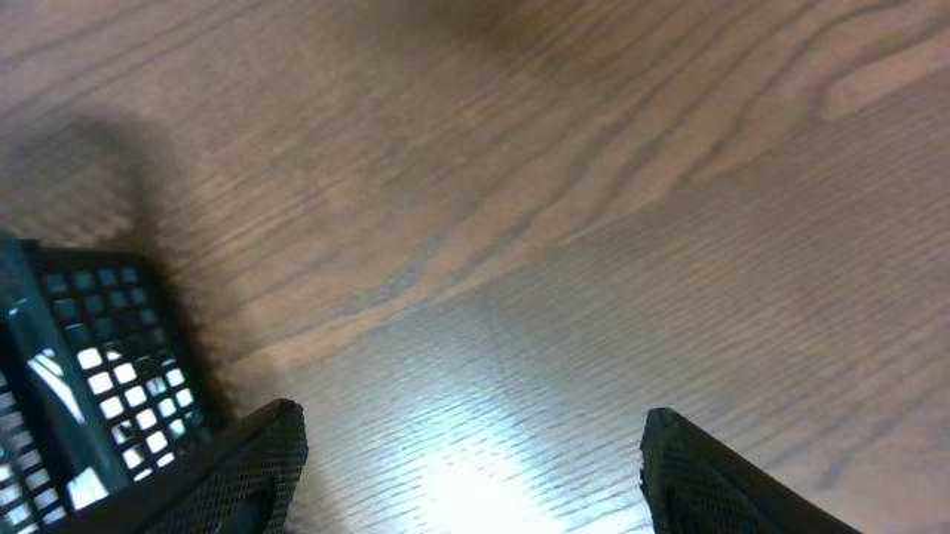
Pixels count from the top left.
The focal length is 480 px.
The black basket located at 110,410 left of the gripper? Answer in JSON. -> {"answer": true}
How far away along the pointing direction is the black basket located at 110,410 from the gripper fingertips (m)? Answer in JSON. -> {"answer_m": 0.096}
